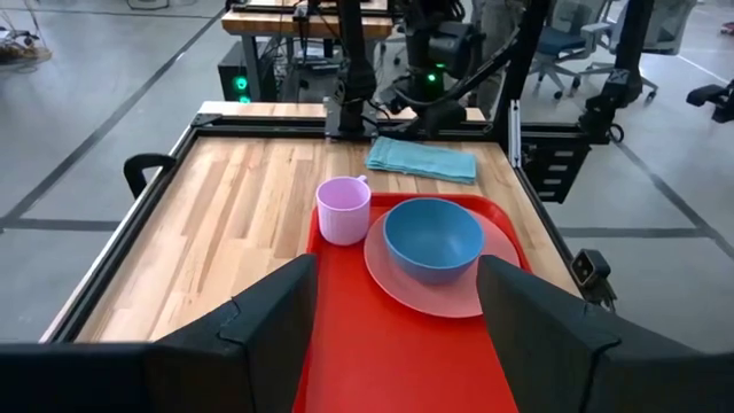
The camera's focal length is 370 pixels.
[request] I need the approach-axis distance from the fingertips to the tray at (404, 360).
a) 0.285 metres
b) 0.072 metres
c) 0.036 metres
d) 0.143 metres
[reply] a)
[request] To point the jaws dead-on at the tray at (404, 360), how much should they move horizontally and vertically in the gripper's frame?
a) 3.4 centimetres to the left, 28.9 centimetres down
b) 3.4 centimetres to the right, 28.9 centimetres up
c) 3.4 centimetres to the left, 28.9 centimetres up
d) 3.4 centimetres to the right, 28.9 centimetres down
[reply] d)
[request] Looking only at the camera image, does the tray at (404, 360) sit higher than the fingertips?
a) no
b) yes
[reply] a)
